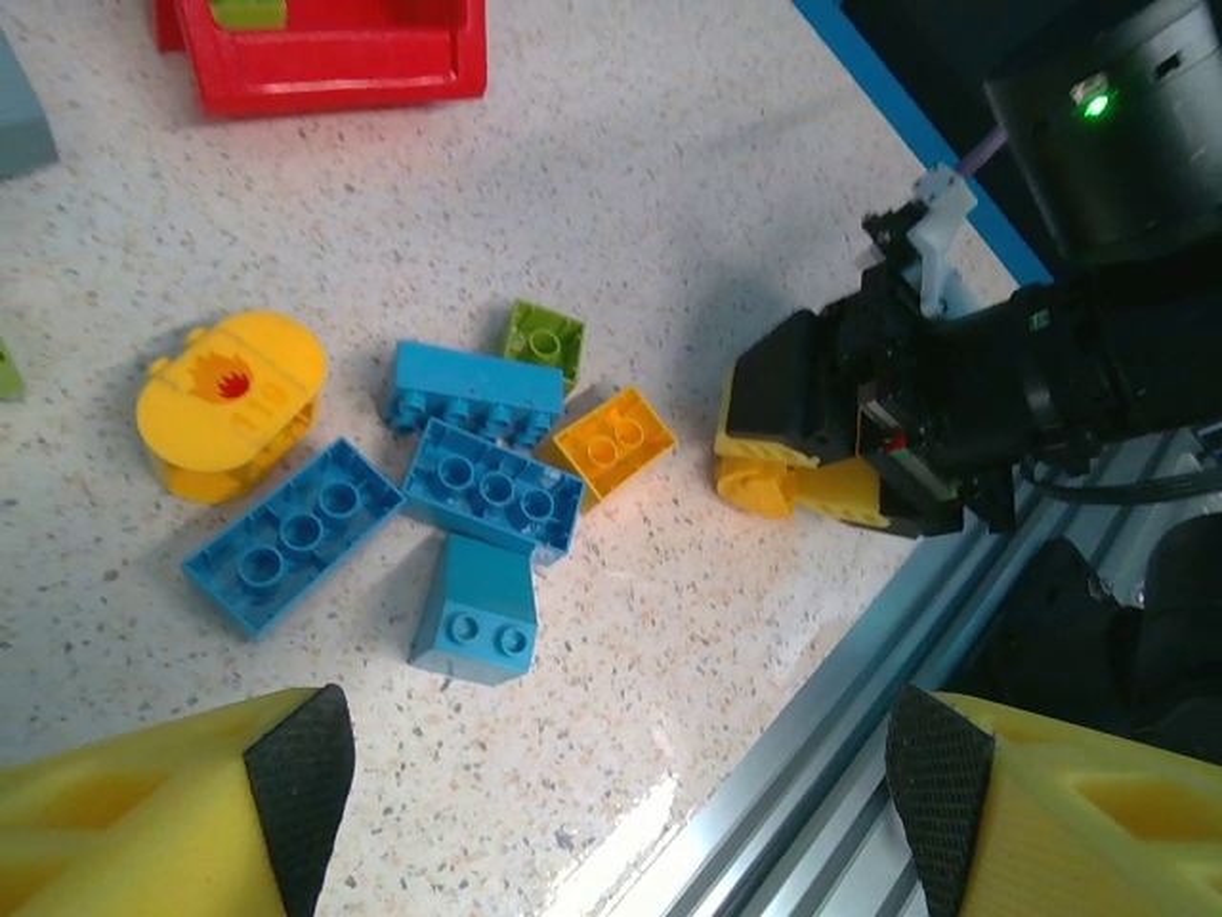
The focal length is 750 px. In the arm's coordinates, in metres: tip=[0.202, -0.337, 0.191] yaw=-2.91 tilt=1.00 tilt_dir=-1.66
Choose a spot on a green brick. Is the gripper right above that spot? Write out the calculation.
Green brick: at (545, 344)
Where the gripper would land: (375, 780)
Offset right in the image ≈ 0.040 m
Offset up in the image ≈ 0.166 m
Image right, in the arm's axes = (cos(yaw), sin(yaw)) = (cos(-2.91), sin(-2.91)) = (-0.973, -0.230)
Image up, in the arm's axes = (-sin(yaw), cos(yaw)) = (0.230, -0.973)
Move = offset right * image right + offset up * image up = 0.040 * (-0.973, -0.230) + 0.166 * (0.230, -0.973) = (-0.001, -0.171) m
Target = tip + move = (0.202, -0.337) + (-0.001, -0.171) = (0.201, -0.508) m
Distance to move = sqrt((-0.001)^2 + (-0.171)^2) = 0.171 m
Lined up (within 0.02 m)? 0.171 >= 0.02, so no
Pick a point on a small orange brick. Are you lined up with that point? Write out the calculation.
Small orange brick: at (615, 440)
Where the gripper would land: (375, 780)
Offset right in the image ≈ 0.073 m
Offset up in the image ≈ 0.130 m
Image right, in the arm's axes = (cos(yaw), sin(yaw)) = (cos(-2.91), sin(-2.91)) = (-0.973, -0.230)
Image up, in the arm's axes = (-sin(yaw), cos(yaw)) = (0.230, -0.973)
Move = offset right * image right + offset up * image up = 0.073 * (-0.973, -0.230) + 0.130 * (0.230, -0.973) = (-0.041, -0.143) m
Target = tip + move = (0.202, -0.337) + (-0.041, -0.143) = (0.161, -0.480) m
Distance to move = sqrt((-0.041)^2 + (-0.143)^2) = 0.149 m
Lined up (within 0.02 m)? 0.149 >= 0.02, so no
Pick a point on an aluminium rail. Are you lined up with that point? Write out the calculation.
Aluminium rail: at (860, 652)
Where the gripper would land: (375, 780)
Offset right in the image ≈ 0.209 m
Offset up in the image ≈ 0.061 m
Image right, in the arm's axes = (cos(yaw), sin(yaw)) = (cos(-2.91), sin(-2.91)) = (-0.973, -0.230)
Image up, in the arm's axes = (-sin(yaw), cos(yaw)) = (0.230, -0.973)
Move = offset right * image right + offset up * image up = 0.209 * (-0.973, -0.230) + 0.061 * (0.230, -0.973) = (-0.189, -0.107) m
Target = tip + move = (0.202, -0.337) + (-0.189, -0.107) = (0.013, -0.444) m
Distance to move = sqrt((-0.189)^2 + (-0.107)^2) = 0.217 m
Lined up (within 0.02 m)? 0.217 >= 0.02, so no
